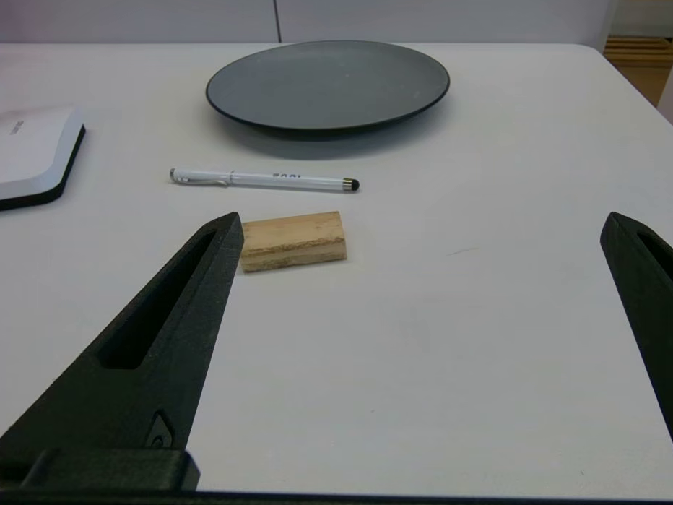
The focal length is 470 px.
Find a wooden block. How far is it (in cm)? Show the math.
Position in the image: (297, 240)
Endpoints: (288, 217), (294, 265)
Apparent size = sqrt((294 - 288)^2 + (265 - 217)^2) = 48 px
Actual size: about 2.8 cm
Distance = focal length * actual size / apparent size = 470 * 2.8 / 48 = 27.4 cm
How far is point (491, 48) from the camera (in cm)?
58.7
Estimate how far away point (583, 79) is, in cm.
49.2
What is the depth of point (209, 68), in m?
0.534
